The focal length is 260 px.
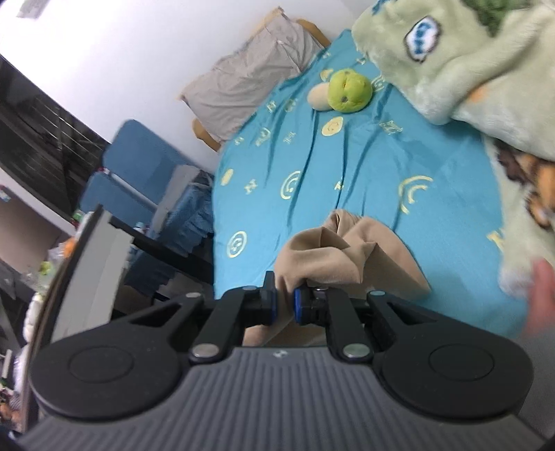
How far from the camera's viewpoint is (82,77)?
0.97 m

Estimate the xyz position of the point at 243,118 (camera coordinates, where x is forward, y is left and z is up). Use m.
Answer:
(1.102, 0.176, 0.436)

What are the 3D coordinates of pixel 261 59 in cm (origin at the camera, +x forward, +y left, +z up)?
(99.3, 9.2, 69.2)

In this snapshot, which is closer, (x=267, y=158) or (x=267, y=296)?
(x=267, y=296)

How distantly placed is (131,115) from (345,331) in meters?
1.55

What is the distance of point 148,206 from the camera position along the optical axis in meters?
1.51

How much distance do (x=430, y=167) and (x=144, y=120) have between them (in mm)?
1420

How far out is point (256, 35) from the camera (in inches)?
39.26

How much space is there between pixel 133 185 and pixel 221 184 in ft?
2.70

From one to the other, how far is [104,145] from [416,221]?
1.66 metres

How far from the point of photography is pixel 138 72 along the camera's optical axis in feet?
3.48

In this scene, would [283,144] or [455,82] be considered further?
[283,144]

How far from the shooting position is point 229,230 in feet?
2.28

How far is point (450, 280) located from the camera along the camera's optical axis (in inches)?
9.80

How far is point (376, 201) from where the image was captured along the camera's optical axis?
0.39 meters

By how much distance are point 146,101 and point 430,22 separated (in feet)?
4.53

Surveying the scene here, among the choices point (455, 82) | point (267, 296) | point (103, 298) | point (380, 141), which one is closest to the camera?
point (267, 296)

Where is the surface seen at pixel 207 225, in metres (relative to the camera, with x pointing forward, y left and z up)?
(1.246, 0.371, -0.051)

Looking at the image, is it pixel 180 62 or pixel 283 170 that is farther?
pixel 180 62

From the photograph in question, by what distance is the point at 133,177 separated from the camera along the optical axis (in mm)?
1362

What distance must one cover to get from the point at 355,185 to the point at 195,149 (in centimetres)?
119.5

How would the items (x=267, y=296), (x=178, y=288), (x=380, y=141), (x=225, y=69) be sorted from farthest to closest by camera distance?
(x=178, y=288) > (x=225, y=69) > (x=380, y=141) > (x=267, y=296)

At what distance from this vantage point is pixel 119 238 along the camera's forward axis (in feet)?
2.66
